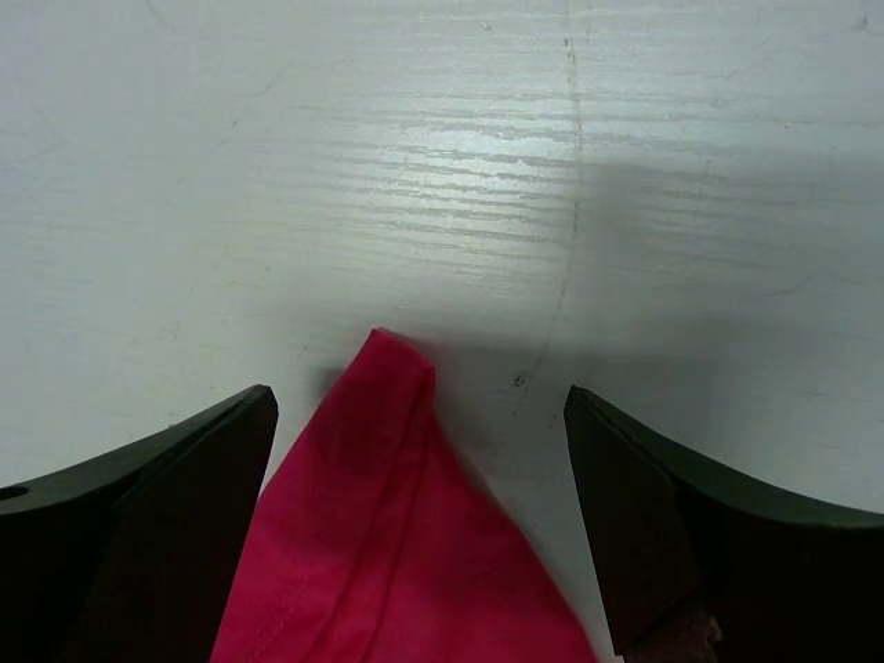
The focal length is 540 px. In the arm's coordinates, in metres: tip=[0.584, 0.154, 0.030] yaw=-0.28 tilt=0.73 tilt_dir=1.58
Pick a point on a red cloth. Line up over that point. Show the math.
Red cloth: at (379, 560)
Spot straight below the gripper: (428, 390)
Offset right in the image ≈ -0.016 m
Offset up in the image ≈ -0.057 m
Image right, in the arm's axes = (cos(yaw), sin(yaw)) = (cos(-0.28), sin(-0.28)) = (0.961, -0.276)
Image up, in the arm's axes = (-sin(yaw), cos(yaw)) = (0.276, 0.961)
Move = offset right * image right + offset up * image up = -0.016 * (0.961, -0.276) + (-0.057) * (0.276, 0.961) = (-0.031, -0.050) m
Goal = tip + move = (0.584, 0.154) + (-0.031, -0.050) = (0.553, 0.104) m
Distance to move = sqrt((-0.031)^2 + (-0.050)^2) = 0.059 m
Lined up to begin with (within 0.02 m)? 0.059 >= 0.02, so no
